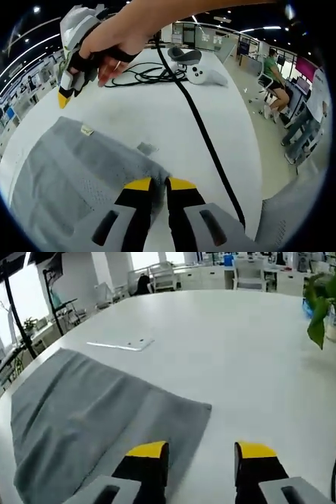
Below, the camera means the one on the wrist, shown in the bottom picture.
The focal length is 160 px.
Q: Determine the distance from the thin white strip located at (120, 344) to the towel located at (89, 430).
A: About 26.9 centimetres
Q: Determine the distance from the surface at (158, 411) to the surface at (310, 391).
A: About 22.6 centimetres
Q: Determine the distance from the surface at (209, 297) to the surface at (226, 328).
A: About 33.8 centimetres
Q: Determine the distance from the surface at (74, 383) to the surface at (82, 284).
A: About 498.9 centimetres
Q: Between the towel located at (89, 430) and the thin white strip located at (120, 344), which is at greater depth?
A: The thin white strip
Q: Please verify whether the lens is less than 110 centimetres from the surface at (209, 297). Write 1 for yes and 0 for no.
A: 1
